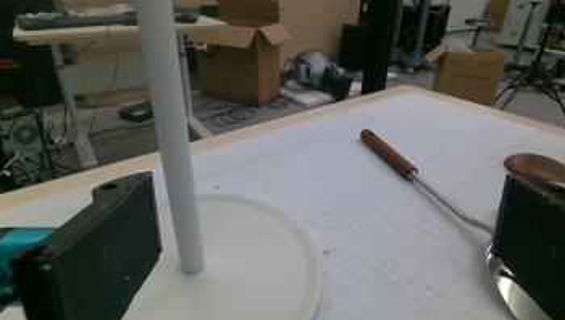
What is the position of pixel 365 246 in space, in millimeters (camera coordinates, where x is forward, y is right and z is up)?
(319, 77, -79)

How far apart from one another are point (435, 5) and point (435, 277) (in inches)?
165.98

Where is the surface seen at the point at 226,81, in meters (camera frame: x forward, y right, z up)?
(2.515, -0.393, 0.556)

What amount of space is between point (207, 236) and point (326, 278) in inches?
4.34

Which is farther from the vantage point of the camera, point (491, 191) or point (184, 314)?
point (491, 191)

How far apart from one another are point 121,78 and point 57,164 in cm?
53.1

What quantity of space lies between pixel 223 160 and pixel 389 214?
22.0 centimetres

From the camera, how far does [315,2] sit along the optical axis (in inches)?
125.82

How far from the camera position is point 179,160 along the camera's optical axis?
226 millimetres

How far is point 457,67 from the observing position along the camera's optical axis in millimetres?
2587

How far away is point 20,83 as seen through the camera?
7.475 feet

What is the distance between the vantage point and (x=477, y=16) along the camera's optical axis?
15.013 ft

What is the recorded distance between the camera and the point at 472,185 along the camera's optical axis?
16.34 inches

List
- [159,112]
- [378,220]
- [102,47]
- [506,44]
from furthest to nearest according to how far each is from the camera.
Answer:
[506,44] > [102,47] > [378,220] > [159,112]

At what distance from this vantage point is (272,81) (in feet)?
8.25

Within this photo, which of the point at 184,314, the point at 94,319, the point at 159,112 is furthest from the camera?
the point at 184,314

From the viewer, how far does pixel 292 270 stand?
27.7 centimetres

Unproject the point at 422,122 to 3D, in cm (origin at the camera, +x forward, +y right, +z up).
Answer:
(59.1, 23.8, 6.4)

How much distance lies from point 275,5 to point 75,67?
131.5 centimetres

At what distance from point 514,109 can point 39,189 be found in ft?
9.74

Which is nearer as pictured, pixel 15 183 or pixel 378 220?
pixel 378 220

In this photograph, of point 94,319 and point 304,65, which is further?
point 304,65

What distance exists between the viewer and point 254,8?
248.2 cm
